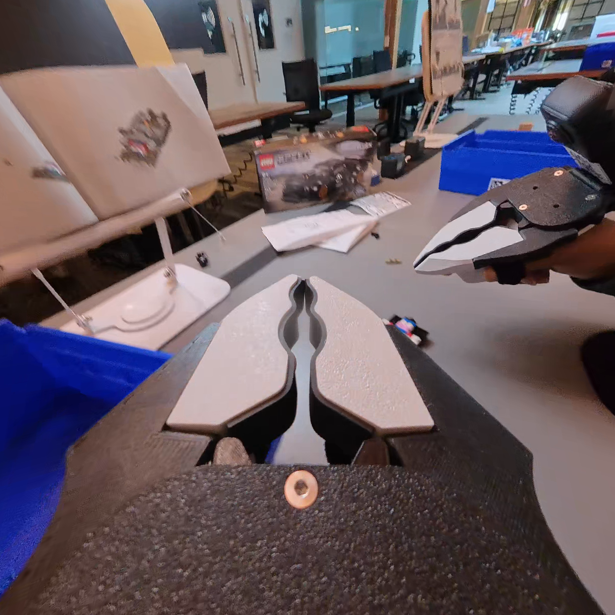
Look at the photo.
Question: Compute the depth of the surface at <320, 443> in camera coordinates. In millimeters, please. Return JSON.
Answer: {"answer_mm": 261}

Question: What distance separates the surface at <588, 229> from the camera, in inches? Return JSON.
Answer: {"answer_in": 9.2}

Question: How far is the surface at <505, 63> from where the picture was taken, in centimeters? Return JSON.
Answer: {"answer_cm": 479.0}

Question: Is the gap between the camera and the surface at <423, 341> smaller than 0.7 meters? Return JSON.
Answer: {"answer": true}

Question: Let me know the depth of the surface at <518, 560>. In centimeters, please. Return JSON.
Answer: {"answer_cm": 4.3}

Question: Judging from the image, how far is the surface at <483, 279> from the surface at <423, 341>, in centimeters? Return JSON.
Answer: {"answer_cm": 9.5}

